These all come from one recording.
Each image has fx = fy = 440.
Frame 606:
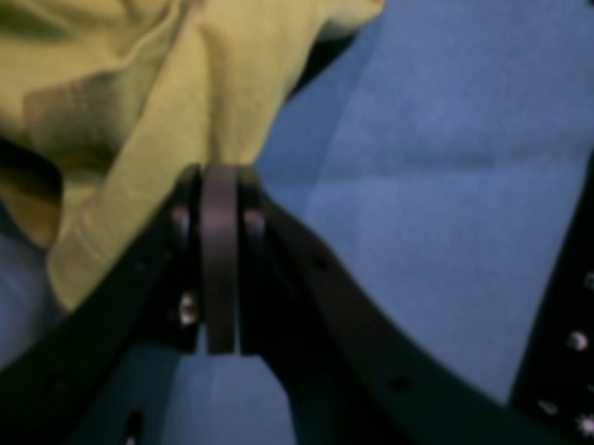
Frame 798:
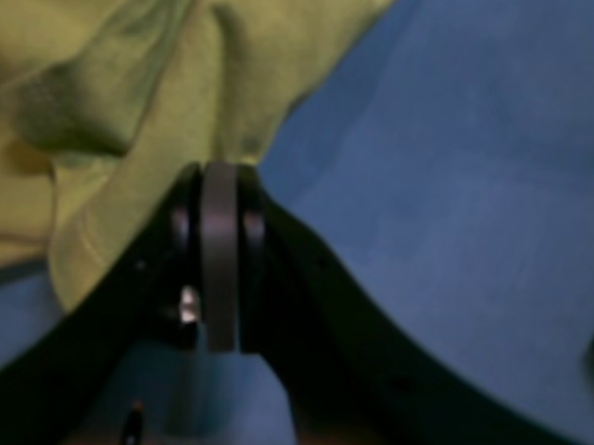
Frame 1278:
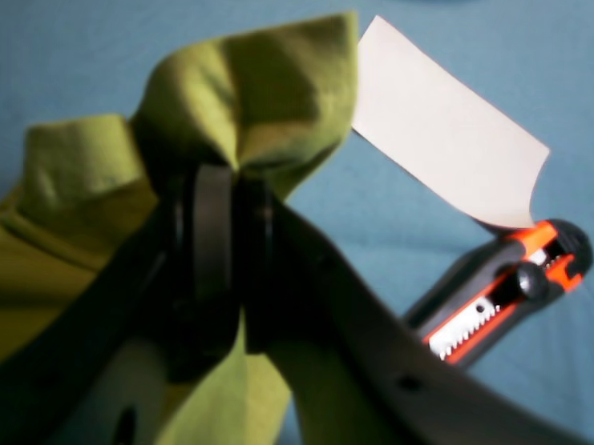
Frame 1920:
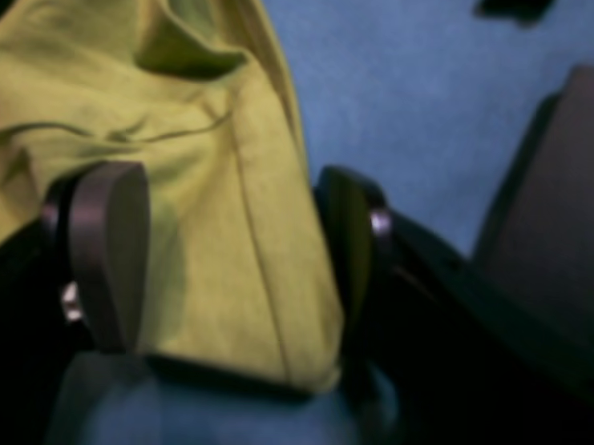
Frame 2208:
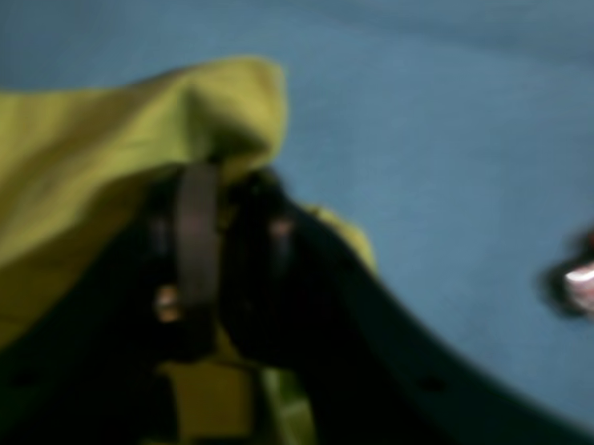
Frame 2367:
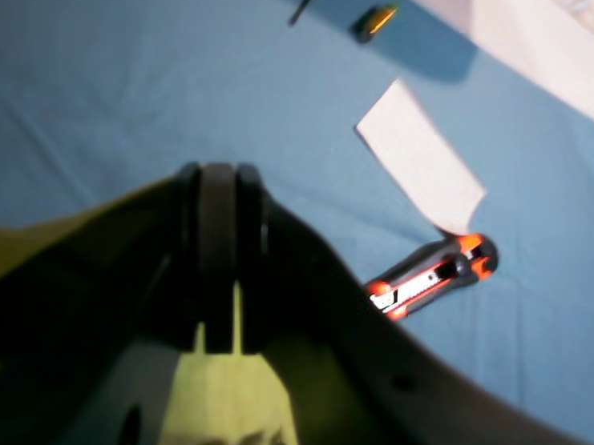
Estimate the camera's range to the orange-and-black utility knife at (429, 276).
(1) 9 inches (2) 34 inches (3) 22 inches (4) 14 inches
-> 4
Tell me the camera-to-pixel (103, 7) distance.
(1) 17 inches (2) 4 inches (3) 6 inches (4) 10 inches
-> 4
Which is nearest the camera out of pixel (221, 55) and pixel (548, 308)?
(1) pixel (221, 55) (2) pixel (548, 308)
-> 1
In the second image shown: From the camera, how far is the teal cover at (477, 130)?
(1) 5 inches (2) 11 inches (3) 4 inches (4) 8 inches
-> 1
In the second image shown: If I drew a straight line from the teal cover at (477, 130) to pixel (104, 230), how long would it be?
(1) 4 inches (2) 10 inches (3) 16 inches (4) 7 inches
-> 1
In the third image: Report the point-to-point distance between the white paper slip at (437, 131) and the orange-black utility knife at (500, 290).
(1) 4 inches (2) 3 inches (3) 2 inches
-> 1
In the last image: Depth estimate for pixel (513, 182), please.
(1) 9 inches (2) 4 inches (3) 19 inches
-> 3
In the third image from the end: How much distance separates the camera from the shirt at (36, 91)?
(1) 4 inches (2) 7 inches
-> 1
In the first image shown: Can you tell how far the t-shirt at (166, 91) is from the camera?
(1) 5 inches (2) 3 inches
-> 1
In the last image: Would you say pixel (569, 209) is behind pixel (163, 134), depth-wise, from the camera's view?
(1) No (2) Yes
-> 2
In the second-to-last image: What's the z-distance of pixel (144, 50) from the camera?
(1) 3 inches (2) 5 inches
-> 2
